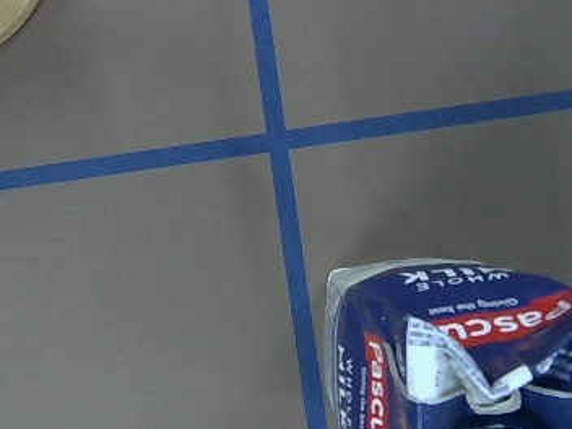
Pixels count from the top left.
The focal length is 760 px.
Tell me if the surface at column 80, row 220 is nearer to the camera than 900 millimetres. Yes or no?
Yes
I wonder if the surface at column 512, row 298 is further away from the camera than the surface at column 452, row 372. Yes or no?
Yes
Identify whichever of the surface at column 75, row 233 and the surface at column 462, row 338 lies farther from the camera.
Seen from the camera, of the surface at column 75, row 233 and the surface at column 462, row 338 the further one is the surface at column 75, row 233.
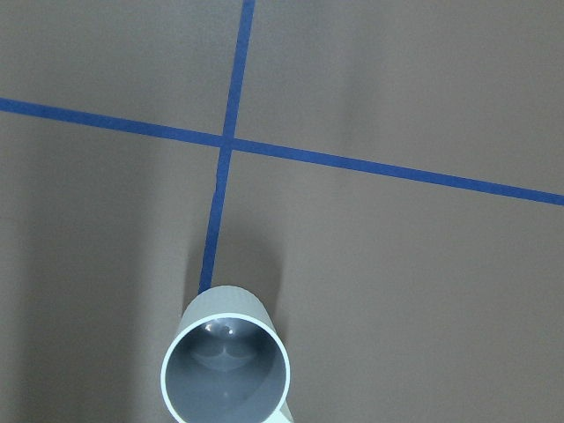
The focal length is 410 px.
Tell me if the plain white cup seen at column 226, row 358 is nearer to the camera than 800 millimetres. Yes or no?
Yes
